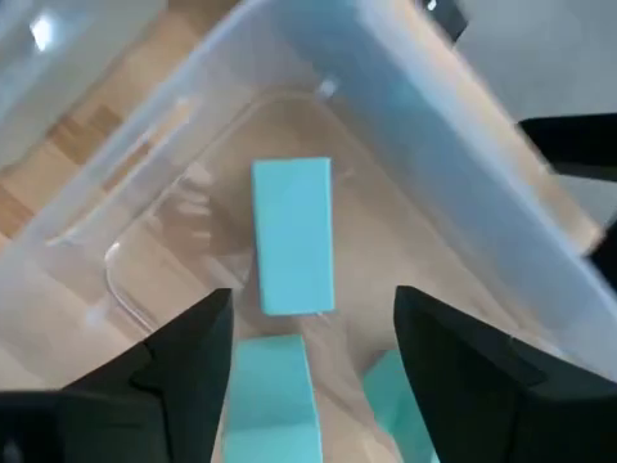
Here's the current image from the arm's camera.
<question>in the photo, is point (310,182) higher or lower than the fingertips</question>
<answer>Point (310,182) is higher in the photo.</answer>
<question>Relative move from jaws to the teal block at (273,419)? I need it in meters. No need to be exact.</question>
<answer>Approximately 0.01 metres to the left, 0.04 metres down and 0.01 metres forward.</answer>
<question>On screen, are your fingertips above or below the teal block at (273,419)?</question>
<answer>The fingertips appear above the teal block at (273,419) in the photo.</answer>
